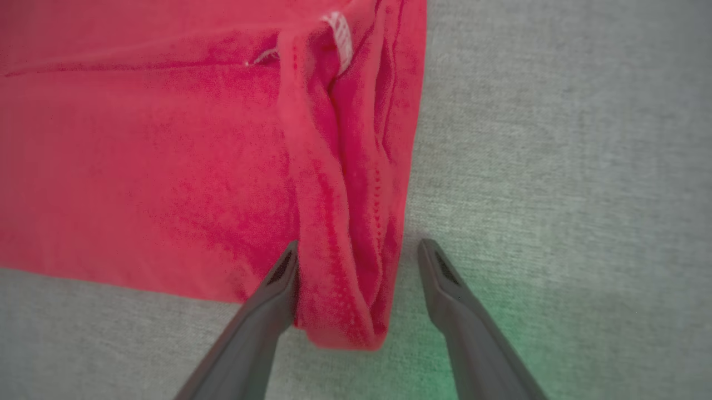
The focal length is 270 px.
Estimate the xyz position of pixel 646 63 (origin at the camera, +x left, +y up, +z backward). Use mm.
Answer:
(-121, 56, -107)

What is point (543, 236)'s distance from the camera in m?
0.099

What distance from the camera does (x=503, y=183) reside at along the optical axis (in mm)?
103

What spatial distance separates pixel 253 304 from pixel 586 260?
11.3 cm

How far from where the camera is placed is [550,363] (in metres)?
0.094

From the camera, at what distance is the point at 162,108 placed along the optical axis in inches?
4.64

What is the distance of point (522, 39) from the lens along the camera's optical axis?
0.114 metres

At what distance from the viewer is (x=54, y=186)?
0.123 meters

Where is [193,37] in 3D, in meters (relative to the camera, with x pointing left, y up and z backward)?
(0.069, 0.069, -0.115)

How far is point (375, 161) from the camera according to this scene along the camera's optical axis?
0.316 feet

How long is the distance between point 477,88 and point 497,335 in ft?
0.301

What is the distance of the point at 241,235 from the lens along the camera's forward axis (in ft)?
0.357

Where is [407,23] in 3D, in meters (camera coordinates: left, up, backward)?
(-0.022, 0.073, -0.113)

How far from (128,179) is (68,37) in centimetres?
9.6

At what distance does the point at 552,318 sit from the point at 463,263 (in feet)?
0.118

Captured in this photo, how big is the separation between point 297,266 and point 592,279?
104mm

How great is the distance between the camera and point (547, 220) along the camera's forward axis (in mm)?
100

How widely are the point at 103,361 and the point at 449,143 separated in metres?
0.173
